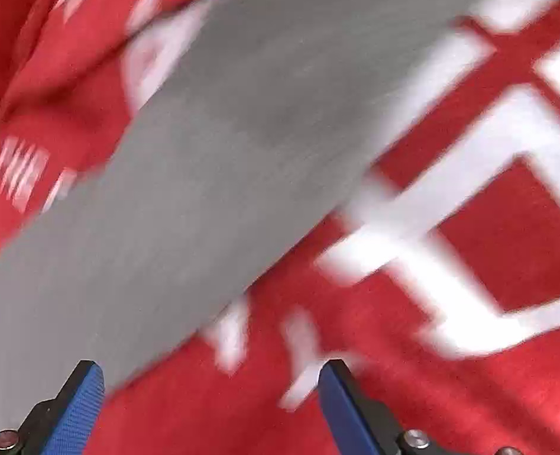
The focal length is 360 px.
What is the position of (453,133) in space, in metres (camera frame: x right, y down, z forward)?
(0.059, -0.032, 0.109)

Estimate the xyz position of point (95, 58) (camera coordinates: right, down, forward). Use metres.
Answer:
(-0.110, -0.112, 0.192)

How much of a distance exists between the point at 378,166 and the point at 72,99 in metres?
0.207

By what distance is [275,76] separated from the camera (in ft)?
0.435

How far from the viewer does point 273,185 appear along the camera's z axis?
13.2cm

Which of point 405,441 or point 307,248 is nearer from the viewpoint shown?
point 405,441

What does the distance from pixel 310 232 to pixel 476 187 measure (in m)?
0.060

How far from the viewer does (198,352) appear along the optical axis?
135 millimetres

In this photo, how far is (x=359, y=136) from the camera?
0.120 meters

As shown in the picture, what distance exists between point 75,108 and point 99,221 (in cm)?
9.8

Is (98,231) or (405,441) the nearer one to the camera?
(405,441)

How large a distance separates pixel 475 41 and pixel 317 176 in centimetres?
8.0

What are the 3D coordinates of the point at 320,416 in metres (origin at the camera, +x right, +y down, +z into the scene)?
(0.016, 0.064, 0.113)

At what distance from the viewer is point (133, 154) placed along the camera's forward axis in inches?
6.34

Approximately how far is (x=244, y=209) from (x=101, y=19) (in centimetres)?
17.6

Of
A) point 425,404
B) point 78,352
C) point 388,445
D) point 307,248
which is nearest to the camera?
point 388,445

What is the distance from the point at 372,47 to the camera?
0.116 metres

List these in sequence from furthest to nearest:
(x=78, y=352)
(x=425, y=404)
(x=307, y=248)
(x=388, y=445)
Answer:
(x=78, y=352) → (x=307, y=248) → (x=425, y=404) → (x=388, y=445)

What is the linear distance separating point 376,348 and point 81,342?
0.147 m

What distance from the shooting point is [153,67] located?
6.61 inches

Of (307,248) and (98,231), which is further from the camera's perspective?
(98,231)

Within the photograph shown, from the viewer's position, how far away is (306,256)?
126mm

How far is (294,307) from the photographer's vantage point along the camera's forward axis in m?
0.125
